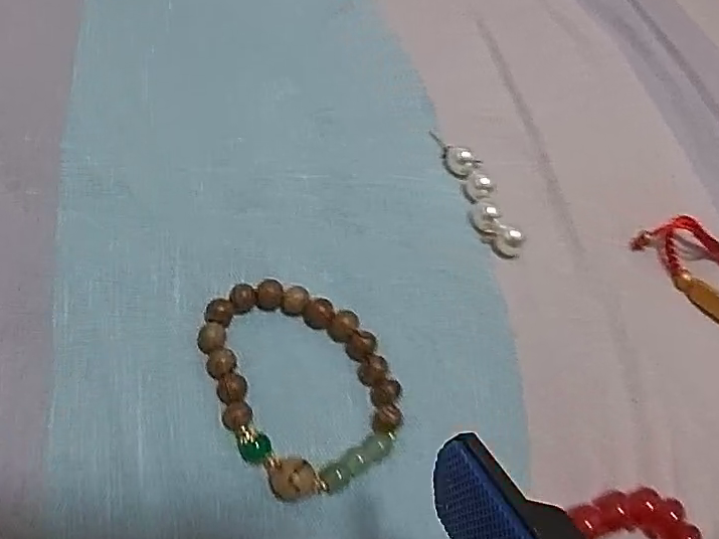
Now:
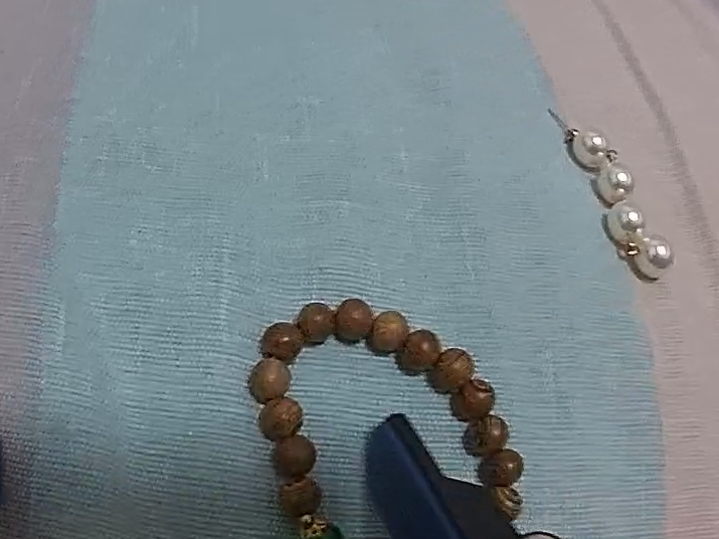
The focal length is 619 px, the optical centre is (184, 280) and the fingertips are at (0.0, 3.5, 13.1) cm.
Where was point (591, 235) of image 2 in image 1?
[458, 225]
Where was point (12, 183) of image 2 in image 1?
[23, 211]
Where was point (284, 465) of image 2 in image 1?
[225, 394]
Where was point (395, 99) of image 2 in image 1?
[305, 128]
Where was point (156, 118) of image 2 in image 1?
[122, 159]
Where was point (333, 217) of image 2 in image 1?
[253, 222]
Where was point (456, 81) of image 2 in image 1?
[354, 110]
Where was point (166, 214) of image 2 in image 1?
[133, 227]
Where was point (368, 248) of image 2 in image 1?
[280, 243]
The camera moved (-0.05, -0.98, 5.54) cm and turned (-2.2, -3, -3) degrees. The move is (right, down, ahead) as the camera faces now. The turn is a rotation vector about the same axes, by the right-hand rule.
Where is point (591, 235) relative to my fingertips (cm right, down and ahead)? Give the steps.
In image 1: (458, 225)
Lens distortion: too large to triangulate
Depth by eye ≈ 13.9 cm
Right of the camera ≈ 10.9 cm
Down from the camera ≈ -1.2 cm
Offset = (right, down, depth) − fingertips = (10.9, -1.2, 13.9) − (0.0, 3.5, 13.1) = (10.9, -4.7, 0.8) cm
Between the fingers? no
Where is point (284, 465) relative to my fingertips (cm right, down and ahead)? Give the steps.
In image 1: (225, 394)
Lens distortion: small
Corrected for the turn = (225, 394) rotated by (2.2, 3, 3) degrees = (252, 373)
Parallax in y = 373 − 465 = -92 px
Pixels from centre = 373 − 280 = 93 px
Depth = (focal length × move down − pixels from centre × move ahead) / parallax = (619 × (-0.98) − 93 × 5.54) / (-92) = (-606.62 − 515.22) / (-92) = -1121.84 / (-92) = 12.2 cm
Right of the camera ≈ 2.1 cm
Down from the camera ≈ 3.8 cm
Offset = (right, down, depth) − fingertips = (2.1, 3.8, 12.2) − (0.0, 3.5, 13.1) = (2.1, 0.3, -0.9) cm
Between the fingers? maybe
